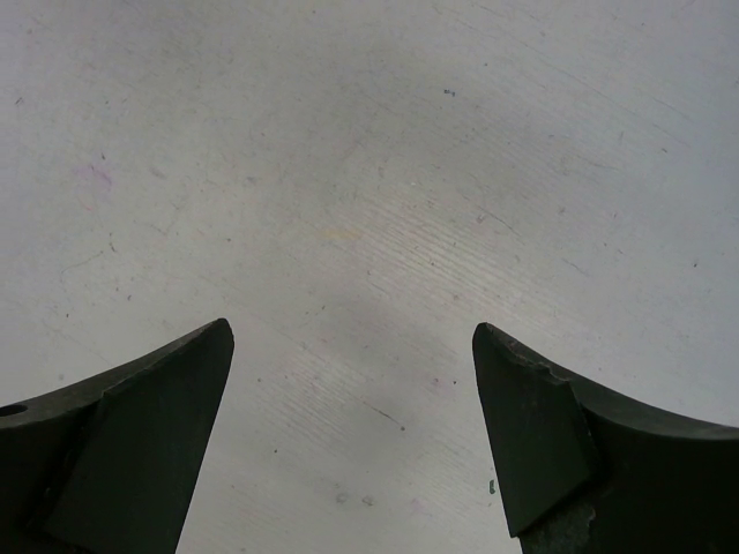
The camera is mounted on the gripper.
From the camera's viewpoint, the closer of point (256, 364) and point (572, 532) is point (572, 532).
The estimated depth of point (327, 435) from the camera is 0.269 m.
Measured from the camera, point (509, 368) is 0.112 m away.
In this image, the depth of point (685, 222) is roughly 0.259 m.
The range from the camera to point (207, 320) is 0.275 m.
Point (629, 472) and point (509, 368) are 0.051 m apart.
